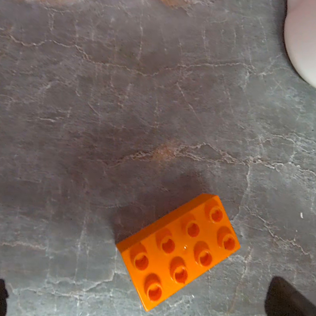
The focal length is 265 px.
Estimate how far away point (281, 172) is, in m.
0.187
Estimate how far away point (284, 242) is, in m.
0.181
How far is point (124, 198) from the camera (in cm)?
16.1
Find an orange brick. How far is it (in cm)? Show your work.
Location: (177, 252)
Edges: (131, 278), (229, 220)
Size in pixels = sqrt((229 - 131)**2 + (278 - 220)**2) = 114 px
Real size ~ 6.3 cm
Distance = focal length * real size / size in pixels = 265 * 6.3 / 114 = 14.6 cm
